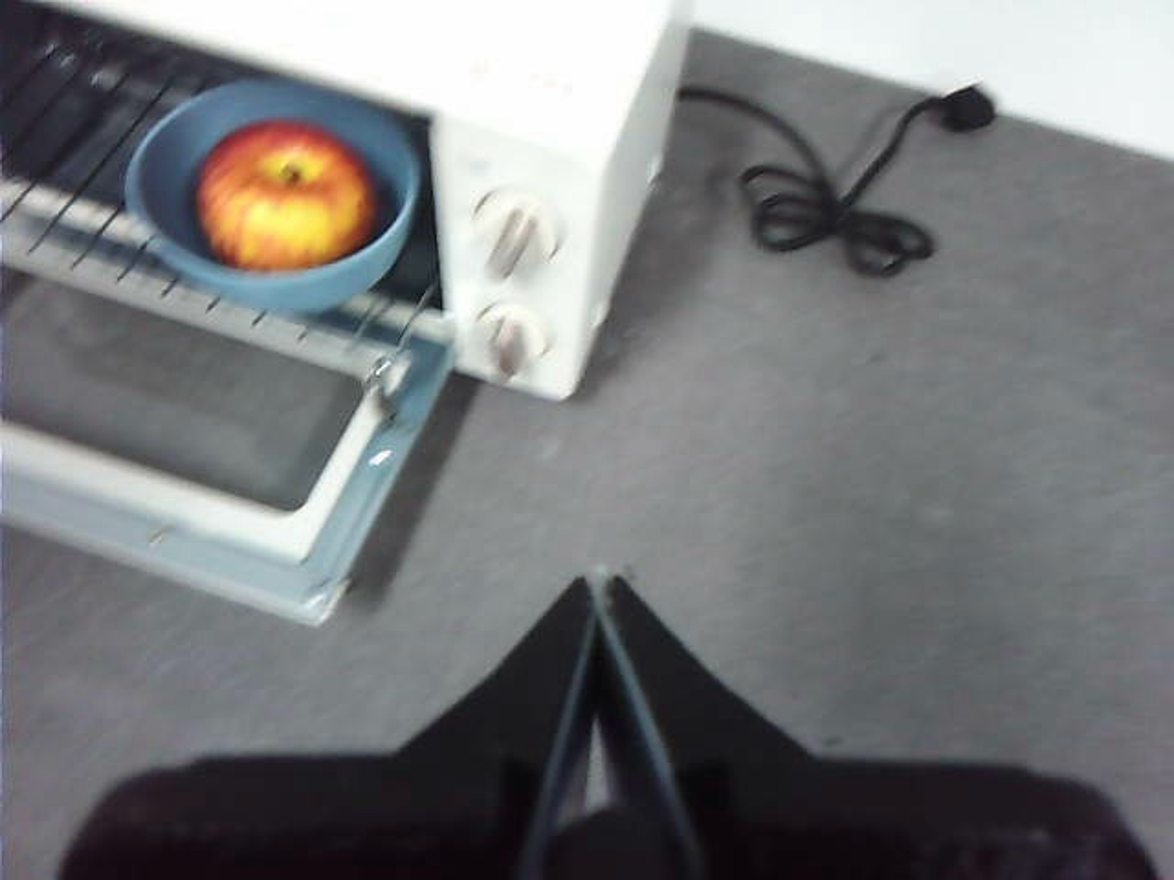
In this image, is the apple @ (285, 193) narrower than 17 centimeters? yep
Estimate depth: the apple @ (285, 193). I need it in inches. 14.1 inches, roughly.
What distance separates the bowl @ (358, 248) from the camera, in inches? Close to 14.8 inches.
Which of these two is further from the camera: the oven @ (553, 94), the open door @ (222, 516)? the open door
